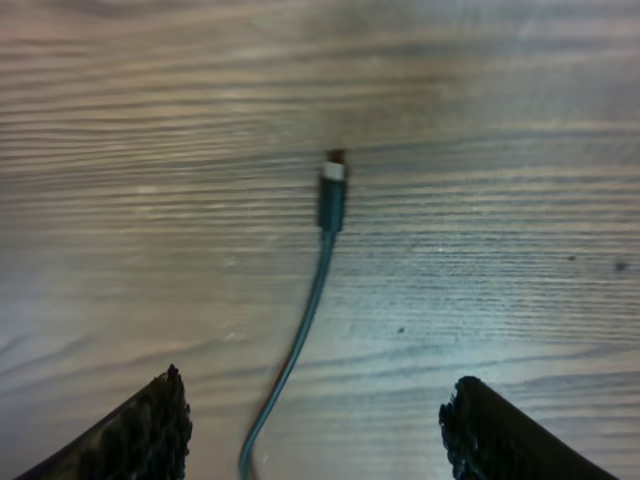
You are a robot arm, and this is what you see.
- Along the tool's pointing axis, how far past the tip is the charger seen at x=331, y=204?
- 92 mm.
